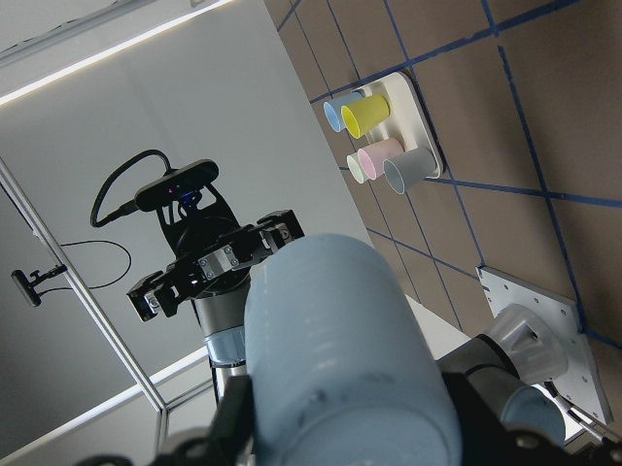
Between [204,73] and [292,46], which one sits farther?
[204,73]

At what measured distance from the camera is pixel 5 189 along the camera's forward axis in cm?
127.4

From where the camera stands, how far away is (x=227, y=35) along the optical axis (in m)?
2.255

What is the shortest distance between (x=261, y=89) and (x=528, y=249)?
74.00 inches

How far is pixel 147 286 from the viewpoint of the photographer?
14.44 inches

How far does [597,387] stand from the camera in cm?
75.0

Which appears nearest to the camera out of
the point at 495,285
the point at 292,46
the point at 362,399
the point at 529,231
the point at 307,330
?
the point at 362,399

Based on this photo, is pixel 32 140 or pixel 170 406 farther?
pixel 32 140

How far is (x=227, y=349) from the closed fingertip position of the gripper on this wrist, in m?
0.434

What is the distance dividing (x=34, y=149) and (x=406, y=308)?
2.510m

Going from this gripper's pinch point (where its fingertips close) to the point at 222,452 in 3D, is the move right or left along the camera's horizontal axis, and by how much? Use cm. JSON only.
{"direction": "left", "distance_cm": 3.4}

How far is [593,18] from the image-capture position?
1.469 ft

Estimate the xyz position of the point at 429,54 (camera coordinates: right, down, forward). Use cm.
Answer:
(18.9, -29.1, 73.7)

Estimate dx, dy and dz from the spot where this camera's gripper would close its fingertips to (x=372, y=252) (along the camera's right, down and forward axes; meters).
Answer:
(0.012, -0.050, 0.019)

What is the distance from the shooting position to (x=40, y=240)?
1.347 metres

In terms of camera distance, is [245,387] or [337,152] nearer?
[245,387]

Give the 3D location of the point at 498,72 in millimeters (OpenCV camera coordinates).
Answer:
(250, -217, 609)

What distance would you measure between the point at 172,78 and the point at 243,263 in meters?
2.112

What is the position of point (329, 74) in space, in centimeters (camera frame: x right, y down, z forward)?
(4.4, -41.7, 118.4)

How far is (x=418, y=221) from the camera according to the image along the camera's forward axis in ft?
3.731

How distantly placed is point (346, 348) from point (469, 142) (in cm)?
70.3

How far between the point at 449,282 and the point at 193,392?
99.8cm

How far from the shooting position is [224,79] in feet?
7.542

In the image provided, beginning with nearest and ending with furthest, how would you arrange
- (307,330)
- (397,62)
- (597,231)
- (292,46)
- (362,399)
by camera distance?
(362,399) → (307,330) → (597,231) → (397,62) → (292,46)

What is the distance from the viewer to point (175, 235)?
0.445m

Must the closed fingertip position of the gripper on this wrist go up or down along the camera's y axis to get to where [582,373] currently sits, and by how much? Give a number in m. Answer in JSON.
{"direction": "down", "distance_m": 0.180}

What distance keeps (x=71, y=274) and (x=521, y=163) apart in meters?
1.301
